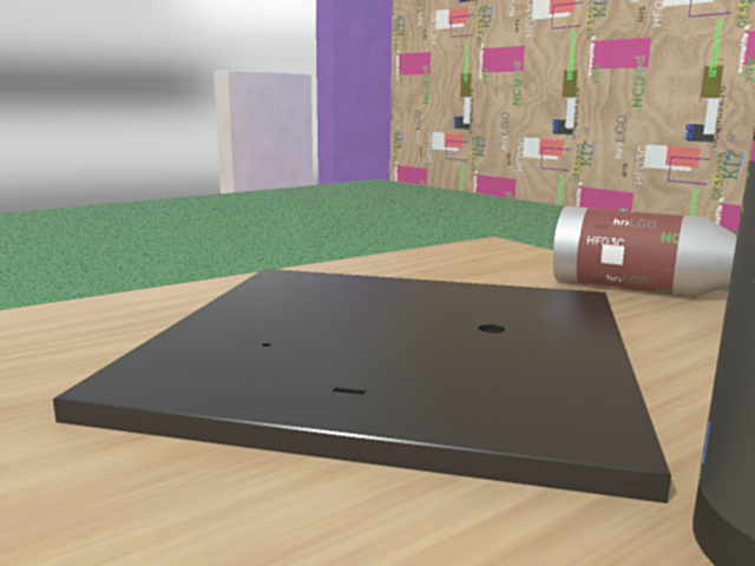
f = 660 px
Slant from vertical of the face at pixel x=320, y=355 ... 90 degrees
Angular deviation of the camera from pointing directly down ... 74 degrees
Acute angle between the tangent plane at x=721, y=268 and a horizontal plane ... 87 degrees
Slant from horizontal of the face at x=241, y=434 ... 90 degrees
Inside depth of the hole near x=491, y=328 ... 4 mm
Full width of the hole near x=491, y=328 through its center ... 14 mm
